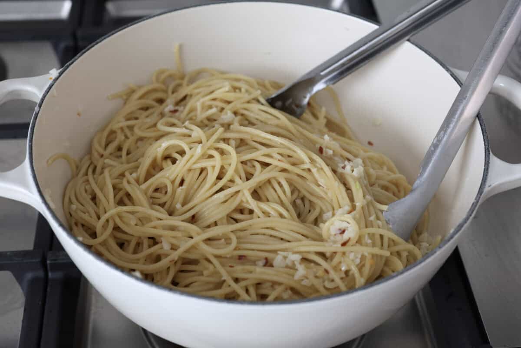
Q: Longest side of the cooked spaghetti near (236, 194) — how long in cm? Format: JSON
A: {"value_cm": 22.0}
